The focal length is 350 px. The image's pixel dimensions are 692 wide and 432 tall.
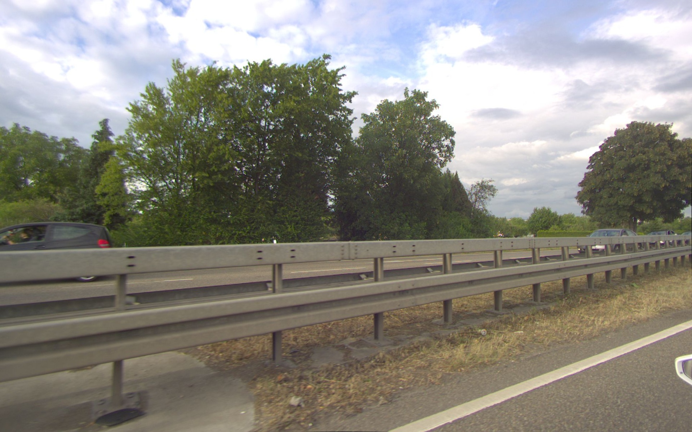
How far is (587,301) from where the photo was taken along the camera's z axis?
262 inches

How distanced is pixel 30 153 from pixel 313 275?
47.6 m

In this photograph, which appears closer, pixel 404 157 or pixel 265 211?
pixel 265 211

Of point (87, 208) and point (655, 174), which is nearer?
point (87, 208)

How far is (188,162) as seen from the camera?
15.7 meters

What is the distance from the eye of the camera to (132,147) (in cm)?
1525

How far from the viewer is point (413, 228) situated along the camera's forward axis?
24263 millimetres

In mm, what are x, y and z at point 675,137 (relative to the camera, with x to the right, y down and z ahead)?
(36771, -8760, 39951)

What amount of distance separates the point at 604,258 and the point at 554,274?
2.87m

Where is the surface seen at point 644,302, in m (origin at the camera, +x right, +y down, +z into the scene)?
(5.39, 1.47, 6.46)

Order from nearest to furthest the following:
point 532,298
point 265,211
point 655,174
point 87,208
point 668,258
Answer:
1. point 532,298
2. point 668,258
3. point 265,211
4. point 87,208
5. point 655,174

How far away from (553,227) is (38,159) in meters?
78.3

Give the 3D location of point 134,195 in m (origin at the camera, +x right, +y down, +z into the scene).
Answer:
(-9.66, -1.01, 16.04)

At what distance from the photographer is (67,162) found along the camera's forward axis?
39.8 metres

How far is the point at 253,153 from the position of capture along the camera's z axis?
16985 millimetres

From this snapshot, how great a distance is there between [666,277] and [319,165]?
1451cm

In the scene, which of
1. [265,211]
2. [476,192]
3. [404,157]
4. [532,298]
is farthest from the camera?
[476,192]

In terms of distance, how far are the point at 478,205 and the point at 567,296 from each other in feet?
71.1

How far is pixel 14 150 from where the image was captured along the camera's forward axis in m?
38.3

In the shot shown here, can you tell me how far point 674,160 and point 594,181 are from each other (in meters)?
7.48

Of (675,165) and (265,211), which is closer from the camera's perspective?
(265,211)

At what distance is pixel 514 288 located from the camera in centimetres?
751

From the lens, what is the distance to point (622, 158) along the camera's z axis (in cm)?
4017
